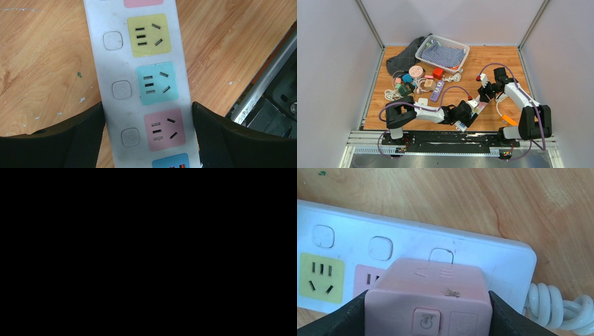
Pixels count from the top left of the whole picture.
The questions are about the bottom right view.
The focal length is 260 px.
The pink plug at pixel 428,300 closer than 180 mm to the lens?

Yes

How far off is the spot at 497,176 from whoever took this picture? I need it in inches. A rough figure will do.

Estimated at 7 in.

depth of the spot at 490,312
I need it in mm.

The spot at 490,312 sits about 118 mm away.

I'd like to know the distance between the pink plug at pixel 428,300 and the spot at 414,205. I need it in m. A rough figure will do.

Around 0.10 m, point to point.

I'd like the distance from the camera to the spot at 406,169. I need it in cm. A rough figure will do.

Somewhere near 19 cm.

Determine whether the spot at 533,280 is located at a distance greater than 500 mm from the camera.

No

